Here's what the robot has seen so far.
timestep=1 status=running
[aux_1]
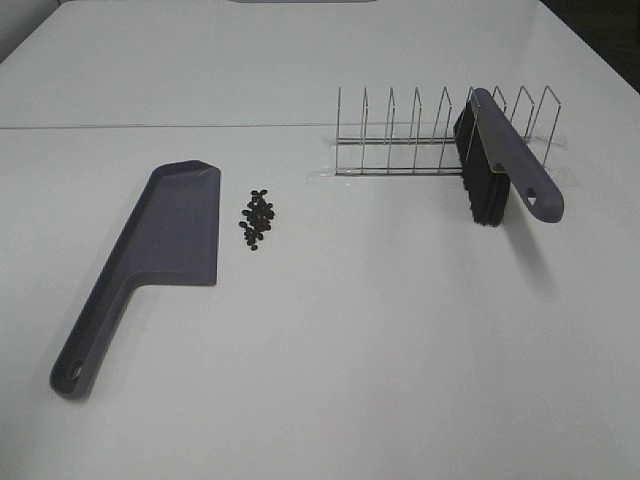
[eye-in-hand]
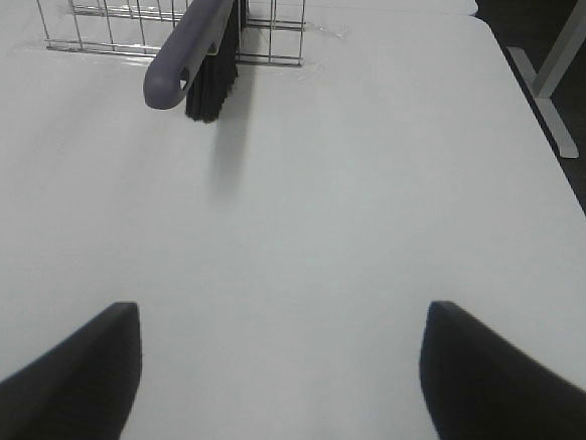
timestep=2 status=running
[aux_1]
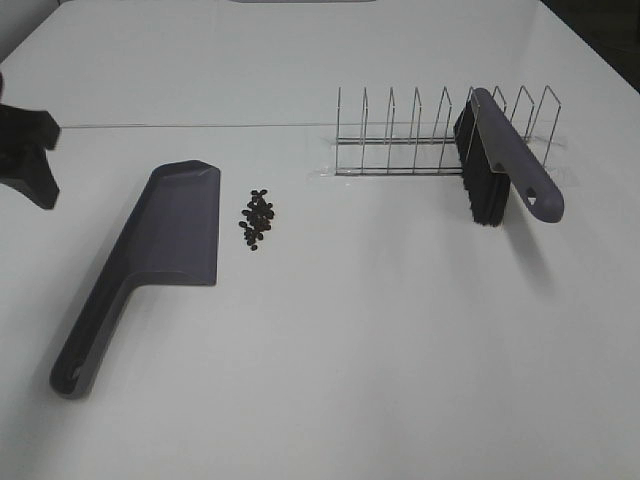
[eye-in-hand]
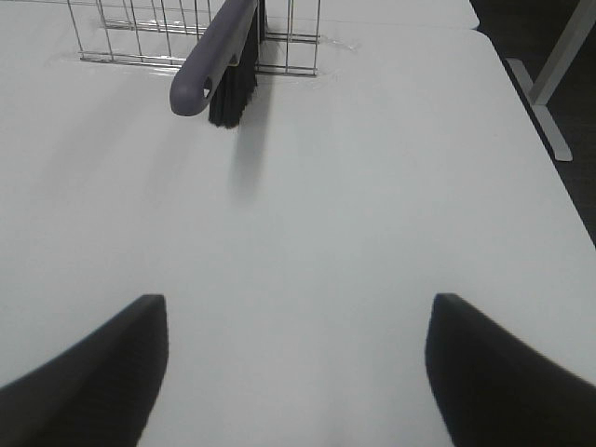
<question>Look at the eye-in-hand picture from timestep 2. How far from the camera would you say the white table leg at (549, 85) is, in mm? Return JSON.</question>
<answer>{"value_mm": 1691}</answer>
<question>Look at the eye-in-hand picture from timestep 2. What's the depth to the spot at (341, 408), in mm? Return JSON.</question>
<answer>{"value_mm": 336}</answer>
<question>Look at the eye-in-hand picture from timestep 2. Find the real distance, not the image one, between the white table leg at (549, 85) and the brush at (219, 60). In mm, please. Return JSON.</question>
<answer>{"value_mm": 1654}</answer>
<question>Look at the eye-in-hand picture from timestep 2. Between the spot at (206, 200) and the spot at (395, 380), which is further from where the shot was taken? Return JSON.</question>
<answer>{"value": "spot at (206, 200)"}</answer>
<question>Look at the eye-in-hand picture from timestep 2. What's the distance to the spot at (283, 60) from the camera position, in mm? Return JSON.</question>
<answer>{"value_mm": 620}</answer>
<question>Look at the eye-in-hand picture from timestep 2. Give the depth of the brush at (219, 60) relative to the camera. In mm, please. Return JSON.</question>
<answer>{"value_mm": 389}</answer>
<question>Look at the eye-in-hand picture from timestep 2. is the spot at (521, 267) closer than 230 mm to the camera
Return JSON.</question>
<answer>{"value": false}</answer>
